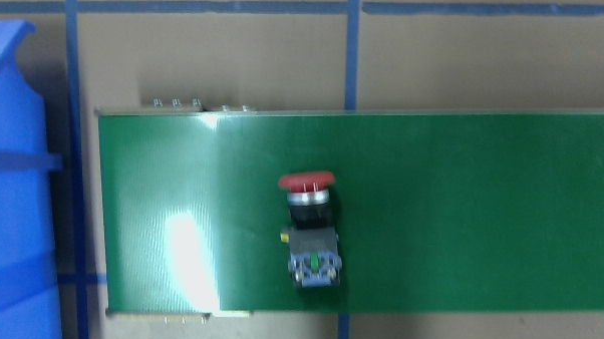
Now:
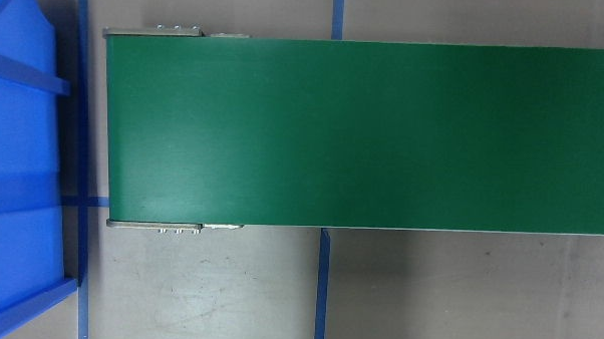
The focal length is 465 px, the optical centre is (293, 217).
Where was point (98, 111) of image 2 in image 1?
[94, 183]
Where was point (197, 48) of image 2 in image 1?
[197, 125]
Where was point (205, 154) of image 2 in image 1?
[209, 238]
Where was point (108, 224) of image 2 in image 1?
[107, 313]
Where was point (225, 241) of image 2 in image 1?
[234, 315]
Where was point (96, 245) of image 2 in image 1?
[98, 324]
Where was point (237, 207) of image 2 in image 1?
[241, 293]
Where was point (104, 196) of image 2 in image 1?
[103, 273]
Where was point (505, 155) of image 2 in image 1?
[540, 228]
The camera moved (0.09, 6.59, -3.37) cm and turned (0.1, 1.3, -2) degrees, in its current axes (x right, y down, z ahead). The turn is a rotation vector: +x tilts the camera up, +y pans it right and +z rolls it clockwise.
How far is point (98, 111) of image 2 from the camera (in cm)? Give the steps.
Same point in image 1: (94, 183)
Lens distortion: small
Corrected for the turn = (94, 183) rotated by (-0.1, -1.3, 2) degrees = (83, 176)
Parallax in y = 176 − 111 = 65 px
Pixels from centre = 176 − 217 = -41 px
Depth = (focal length × move down − pixels from centre × move ahead) ÷ parallax = (465 × 6.59 − (-41) × (-3.37)) ÷ 65 = (3064.35 − 138.17) ÷ 65 = 2926.18 ÷ 65 = 45.0 cm
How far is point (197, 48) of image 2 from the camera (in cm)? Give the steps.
Same point in image 1: (197, 125)
Lens distortion: small
Corrected for the turn = (197, 125) rotated by (-0.1, -1.3, 2) degrees = (189, 122)
Parallax in y = 122 − 48 = 74 px
Pixels from centre = 122 − 217 = -95 px
Depth = (focal length × move down − pixels from centre × move ahead) ÷ parallax = (465 × 6.59 − (-95) × (-3.37)) ÷ 74 = (3064.35 − 320.15) ÷ 74 = 2744.2 ÷ 74 = 37.1 cm
